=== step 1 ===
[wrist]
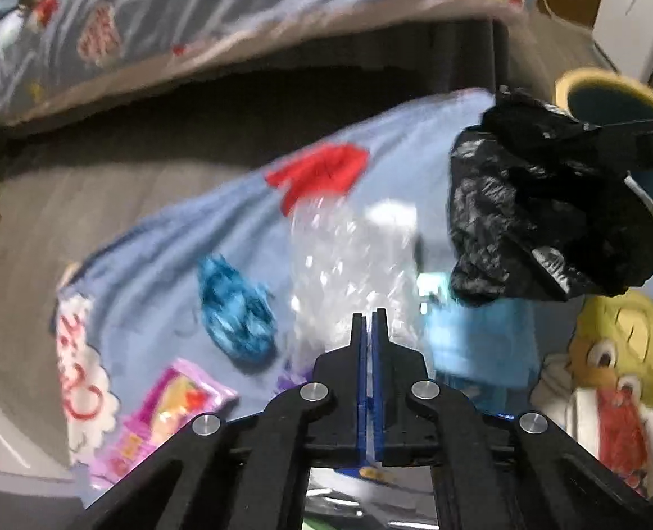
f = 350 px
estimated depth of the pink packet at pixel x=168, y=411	20.0 cm
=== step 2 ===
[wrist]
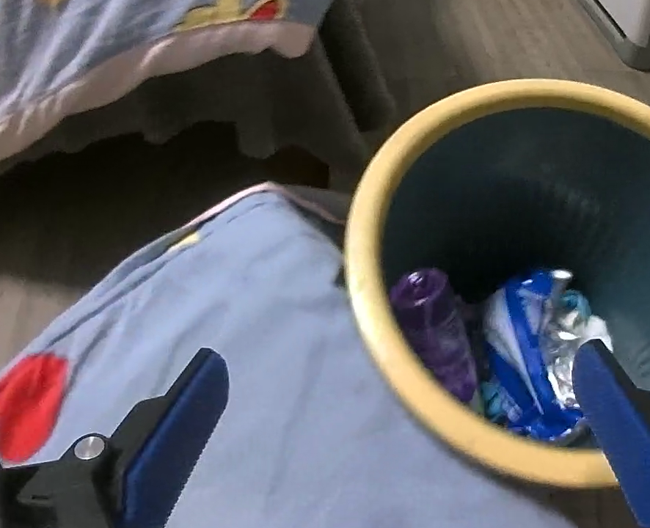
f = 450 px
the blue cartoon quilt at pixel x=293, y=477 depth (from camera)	20.7 cm
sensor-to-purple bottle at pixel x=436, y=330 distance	22.9 cm
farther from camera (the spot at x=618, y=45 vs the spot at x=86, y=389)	the spot at x=618, y=45
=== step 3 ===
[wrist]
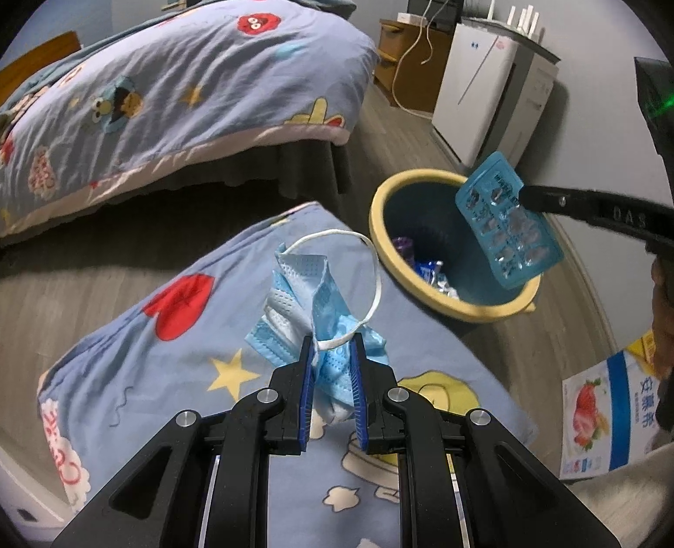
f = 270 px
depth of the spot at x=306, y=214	34.9 cm
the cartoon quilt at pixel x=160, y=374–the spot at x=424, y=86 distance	151.3 cm
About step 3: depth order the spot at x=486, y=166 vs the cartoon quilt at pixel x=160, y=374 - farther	the cartoon quilt at pixel x=160, y=374
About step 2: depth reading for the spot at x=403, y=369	19.3 cm
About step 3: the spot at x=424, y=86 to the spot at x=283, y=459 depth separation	88.6 cm
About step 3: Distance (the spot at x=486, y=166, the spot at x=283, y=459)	30.0 cm
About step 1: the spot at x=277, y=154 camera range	64.8 cm
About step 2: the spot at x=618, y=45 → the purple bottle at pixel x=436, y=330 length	77.3 cm
